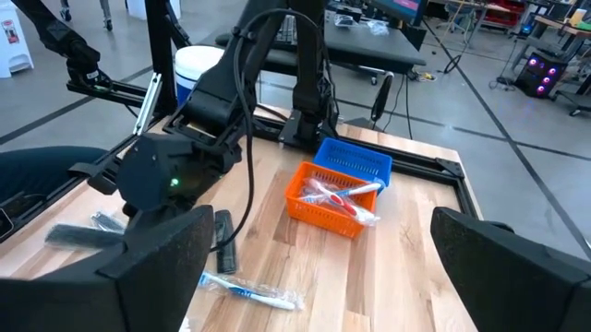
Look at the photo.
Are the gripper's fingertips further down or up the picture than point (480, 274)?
up

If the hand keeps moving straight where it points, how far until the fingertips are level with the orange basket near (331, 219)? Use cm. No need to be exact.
35 centimeters

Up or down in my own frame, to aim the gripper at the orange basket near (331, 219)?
down

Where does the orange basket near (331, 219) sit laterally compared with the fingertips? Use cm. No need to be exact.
5 centimeters to the right

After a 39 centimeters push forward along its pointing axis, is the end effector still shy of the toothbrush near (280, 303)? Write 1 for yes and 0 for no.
0

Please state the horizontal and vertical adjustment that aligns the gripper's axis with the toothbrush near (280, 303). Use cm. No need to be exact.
3 centimeters to the left; 27 centimeters down

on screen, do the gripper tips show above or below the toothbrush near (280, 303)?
above

